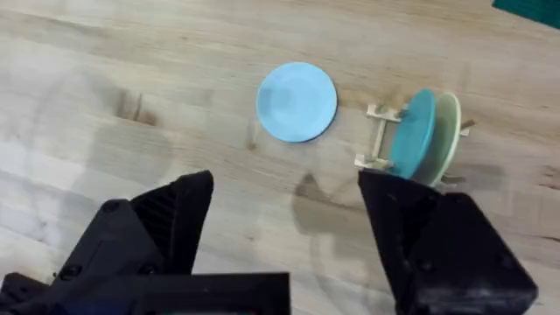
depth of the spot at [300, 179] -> About 44.7cm
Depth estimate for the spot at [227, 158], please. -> About 47.1cm
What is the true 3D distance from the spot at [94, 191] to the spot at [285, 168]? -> About 31.3cm
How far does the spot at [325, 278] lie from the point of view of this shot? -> About 42.7cm
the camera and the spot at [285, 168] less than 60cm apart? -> Yep
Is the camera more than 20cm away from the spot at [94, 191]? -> Yep
